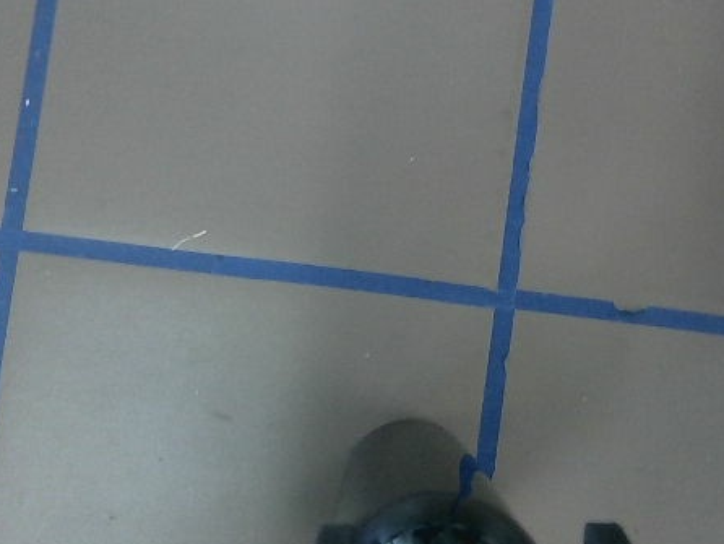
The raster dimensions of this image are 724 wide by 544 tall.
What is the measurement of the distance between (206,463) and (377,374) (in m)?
0.093

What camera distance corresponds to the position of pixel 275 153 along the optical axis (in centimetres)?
37.7

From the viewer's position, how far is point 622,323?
0.368m

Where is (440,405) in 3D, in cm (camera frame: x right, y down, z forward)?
(3.9, 6.6, 36.7)

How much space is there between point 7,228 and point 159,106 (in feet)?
0.309

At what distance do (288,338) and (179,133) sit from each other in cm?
11.4

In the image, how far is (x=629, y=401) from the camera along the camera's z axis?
14.39 inches

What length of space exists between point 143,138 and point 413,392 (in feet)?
0.595

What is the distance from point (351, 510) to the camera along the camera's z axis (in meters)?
0.250

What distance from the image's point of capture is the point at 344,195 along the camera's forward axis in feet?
1.229

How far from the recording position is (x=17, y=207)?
377mm

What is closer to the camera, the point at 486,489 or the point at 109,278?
the point at 486,489

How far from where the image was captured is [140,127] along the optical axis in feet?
1.242

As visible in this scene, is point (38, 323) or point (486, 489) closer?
point (486, 489)

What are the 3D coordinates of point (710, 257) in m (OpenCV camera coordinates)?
(0.176, -0.008, 0.369)

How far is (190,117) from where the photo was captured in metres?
0.378

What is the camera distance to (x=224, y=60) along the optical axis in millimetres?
380

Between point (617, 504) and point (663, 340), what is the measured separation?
3.34 inches

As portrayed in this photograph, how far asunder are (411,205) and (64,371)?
0.187 metres

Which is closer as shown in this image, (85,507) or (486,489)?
(486,489)

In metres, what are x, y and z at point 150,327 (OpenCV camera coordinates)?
(-0.103, 0.027, 0.372)
